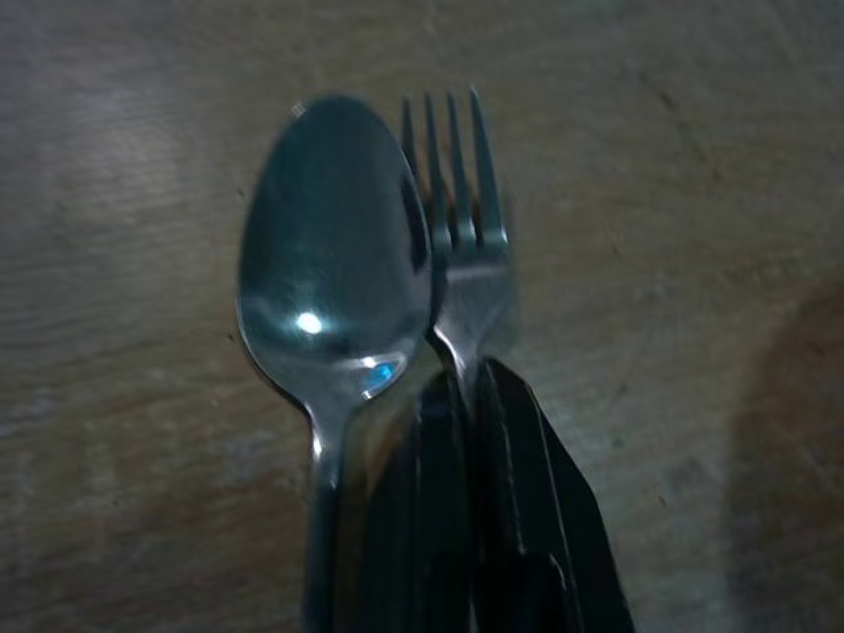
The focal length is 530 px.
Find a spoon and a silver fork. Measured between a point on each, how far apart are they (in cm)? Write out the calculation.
Spoon: at (335, 256), depth ≈ 10.1 cm
Silver fork: at (472, 277), depth ≈ 11.7 cm
Offset across the image ≈ 2.8 cm
Depth offset = 11.7 − 10.1 = 1.6 cm
Distance = √(offset across the image² + depth offset²) = √(2.8² + 1.6²) = 3.2 cm
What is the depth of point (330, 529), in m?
0.097
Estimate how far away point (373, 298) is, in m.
0.102
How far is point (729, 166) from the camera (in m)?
0.134
